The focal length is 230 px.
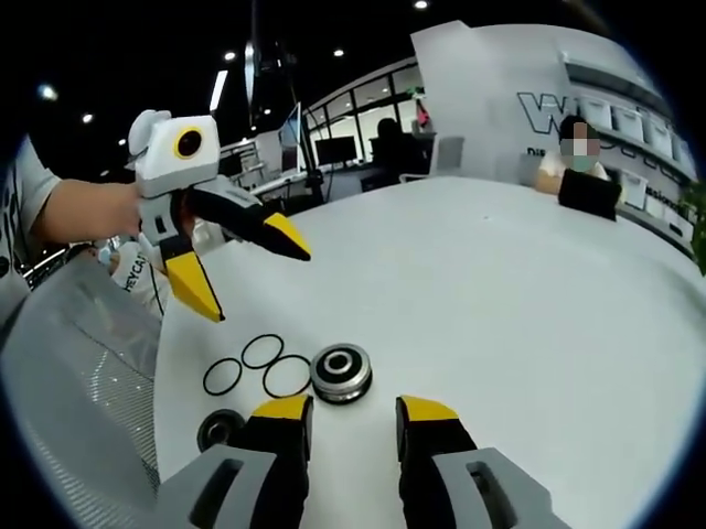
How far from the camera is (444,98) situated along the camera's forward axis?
1.708m

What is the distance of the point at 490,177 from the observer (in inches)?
75.16

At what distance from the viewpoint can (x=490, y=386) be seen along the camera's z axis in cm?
12.9

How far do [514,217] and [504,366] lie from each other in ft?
1.345

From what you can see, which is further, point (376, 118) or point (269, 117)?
point (269, 117)

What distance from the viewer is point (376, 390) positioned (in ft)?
0.484

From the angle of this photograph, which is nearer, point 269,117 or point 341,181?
point 341,181

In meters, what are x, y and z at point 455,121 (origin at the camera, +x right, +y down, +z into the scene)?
(1.013, -1.625, 1.790)

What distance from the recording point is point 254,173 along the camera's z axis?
142.76 inches

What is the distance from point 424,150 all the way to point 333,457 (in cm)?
236.8

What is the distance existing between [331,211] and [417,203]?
0.238 metres

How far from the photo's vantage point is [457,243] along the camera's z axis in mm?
328

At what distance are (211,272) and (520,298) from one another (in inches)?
19.62

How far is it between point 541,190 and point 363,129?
3.528m

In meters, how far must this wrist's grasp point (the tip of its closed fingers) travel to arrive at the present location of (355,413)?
0.025

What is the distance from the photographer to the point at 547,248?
276mm

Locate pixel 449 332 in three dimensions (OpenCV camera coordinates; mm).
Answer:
(79, 42, 182)

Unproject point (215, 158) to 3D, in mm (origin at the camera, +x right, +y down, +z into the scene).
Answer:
(-126, -113, 163)

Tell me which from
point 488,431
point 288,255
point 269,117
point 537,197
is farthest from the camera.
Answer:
point 269,117

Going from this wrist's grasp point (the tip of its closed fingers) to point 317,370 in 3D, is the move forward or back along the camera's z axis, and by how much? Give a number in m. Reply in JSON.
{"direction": "forward", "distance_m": 0.023}

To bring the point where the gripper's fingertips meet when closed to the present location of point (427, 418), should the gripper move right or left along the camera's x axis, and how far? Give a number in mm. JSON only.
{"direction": "right", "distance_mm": 25}

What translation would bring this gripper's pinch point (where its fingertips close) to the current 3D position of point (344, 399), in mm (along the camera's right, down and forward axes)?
(-11, 14, 13)

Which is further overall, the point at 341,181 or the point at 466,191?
the point at 341,181

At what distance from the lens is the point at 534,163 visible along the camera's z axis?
1.536 m

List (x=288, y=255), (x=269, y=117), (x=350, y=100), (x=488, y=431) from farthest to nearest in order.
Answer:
(x=269, y=117) → (x=350, y=100) → (x=288, y=255) → (x=488, y=431)

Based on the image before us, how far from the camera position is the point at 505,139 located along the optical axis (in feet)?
5.220

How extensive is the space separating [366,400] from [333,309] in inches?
4.40
